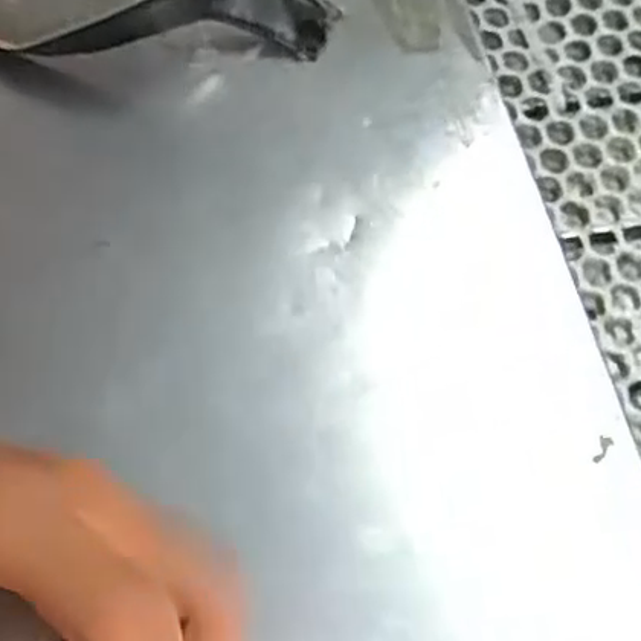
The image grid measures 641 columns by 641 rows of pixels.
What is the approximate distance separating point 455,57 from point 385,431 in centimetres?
16.1

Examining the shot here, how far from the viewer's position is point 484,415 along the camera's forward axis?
309mm

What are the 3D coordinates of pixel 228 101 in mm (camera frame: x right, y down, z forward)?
(-36, -84, 360)

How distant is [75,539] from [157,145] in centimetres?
19.2

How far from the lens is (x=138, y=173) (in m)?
0.34

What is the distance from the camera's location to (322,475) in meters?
0.29

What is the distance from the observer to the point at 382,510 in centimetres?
29.2

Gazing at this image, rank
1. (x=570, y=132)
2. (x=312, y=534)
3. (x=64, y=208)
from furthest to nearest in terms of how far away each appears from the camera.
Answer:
(x=570, y=132), (x=64, y=208), (x=312, y=534)

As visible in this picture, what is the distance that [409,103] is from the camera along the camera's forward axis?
0.36m

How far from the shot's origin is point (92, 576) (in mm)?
188

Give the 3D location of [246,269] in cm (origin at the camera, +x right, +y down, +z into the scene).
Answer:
(-2.7, -1.7, 32.7)

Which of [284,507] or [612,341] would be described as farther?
[612,341]

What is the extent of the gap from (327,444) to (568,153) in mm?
178

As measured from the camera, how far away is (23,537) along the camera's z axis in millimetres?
193

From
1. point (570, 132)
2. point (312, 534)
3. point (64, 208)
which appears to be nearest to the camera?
point (312, 534)

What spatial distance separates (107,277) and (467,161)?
0.449 ft

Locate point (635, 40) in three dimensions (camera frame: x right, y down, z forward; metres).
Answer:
(0.140, -0.124, 0.423)

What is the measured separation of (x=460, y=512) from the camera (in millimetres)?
296

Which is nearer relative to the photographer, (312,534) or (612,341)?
(312,534)

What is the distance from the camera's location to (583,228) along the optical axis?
38.0 centimetres

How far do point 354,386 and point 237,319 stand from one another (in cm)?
4.7

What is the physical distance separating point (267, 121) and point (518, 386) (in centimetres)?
13.8
